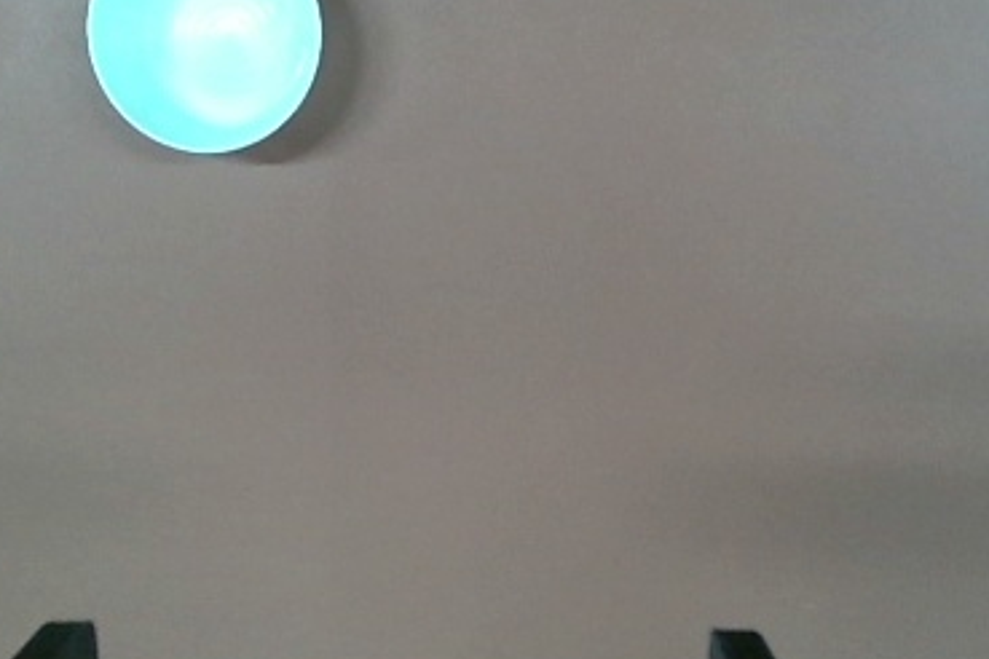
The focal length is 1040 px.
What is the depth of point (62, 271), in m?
0.586
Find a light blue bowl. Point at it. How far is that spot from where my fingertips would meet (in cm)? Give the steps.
Where the fingertips would meet: pixel (412, 652), depth ≈ 16.4 cm
Light blue bowl: pixel (202, 9), depth ≈ 55.5 cm
Forward = object depth − fingertip depth = 55.5 − 16.4 = 39.1 cm
Right of the fingertips ≈ -13.9 cm
Down from the fingertips ≈ -20.2 cm
Distance = √(forward² + right² + down²) = √(39.1² + (-13.9)² + (-20.2)²) = 46.2 cm
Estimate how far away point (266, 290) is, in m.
0.581
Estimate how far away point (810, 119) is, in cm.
55.0
